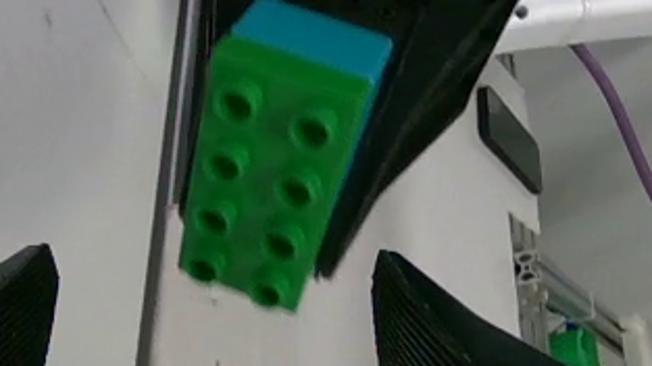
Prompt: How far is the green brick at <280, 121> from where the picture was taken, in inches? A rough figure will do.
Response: about 6 in

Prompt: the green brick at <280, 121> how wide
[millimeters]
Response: about 31 mm

